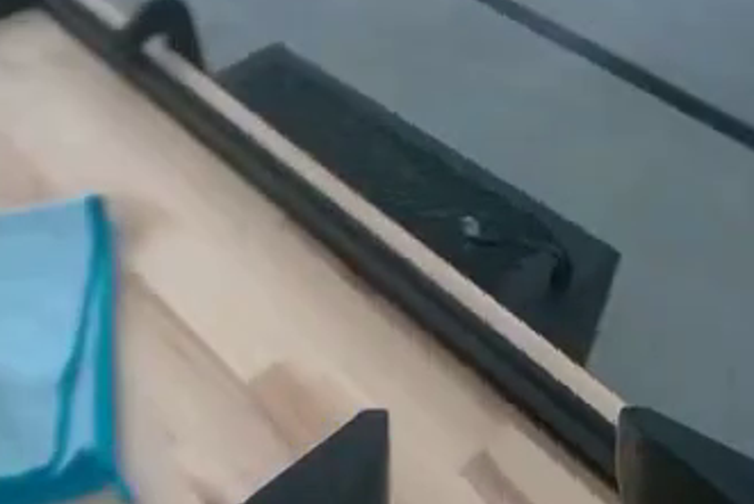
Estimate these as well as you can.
Q1. Does the end effector need a leftward or rightward shift to align with the cloth at x=12, y=443?
A) right
B) left
A1. B

Q2. Determine the axial distance between the fingertips and the cloth at x=12, y=443.
A) 223 mm
B) 116 mm
A2. A

Q3. Camera frame question: should the TCP go up or down to point at the cloth at x=12, y=443?
A) up
B) down
A3. B

